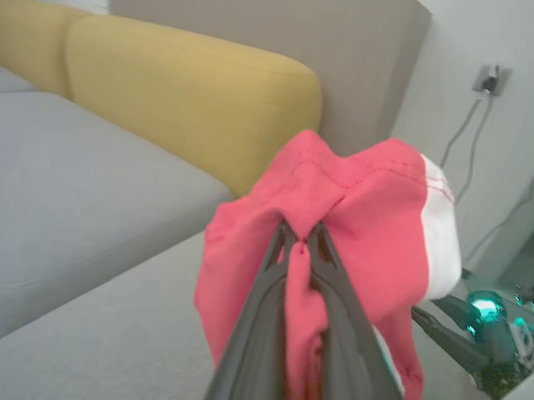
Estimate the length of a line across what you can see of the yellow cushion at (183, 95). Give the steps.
Actual size ≈ 38.3 cm
Edges: (156, 144), (217, 38)
Size in pixels = √((217 − 156)² + (144 − 38)²) = 122 px
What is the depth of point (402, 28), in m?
0.710
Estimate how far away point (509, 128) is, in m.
0.883
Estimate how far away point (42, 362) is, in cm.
32.4
